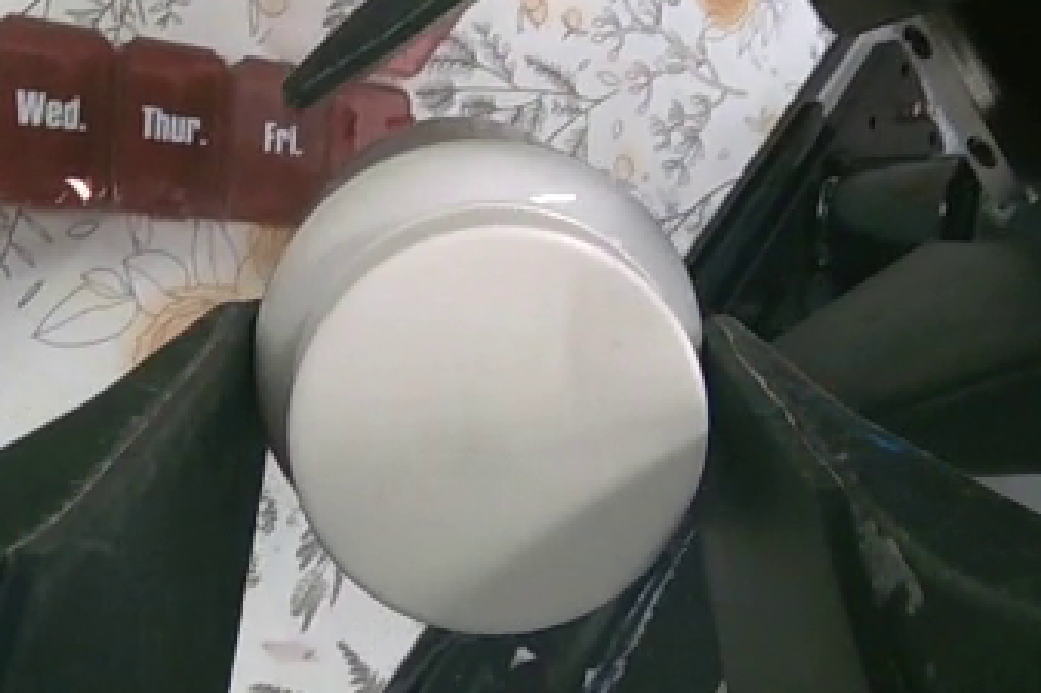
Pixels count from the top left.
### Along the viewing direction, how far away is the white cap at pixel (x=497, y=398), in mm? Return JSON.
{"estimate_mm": 109}

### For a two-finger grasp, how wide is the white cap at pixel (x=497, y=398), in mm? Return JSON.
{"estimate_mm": 38}

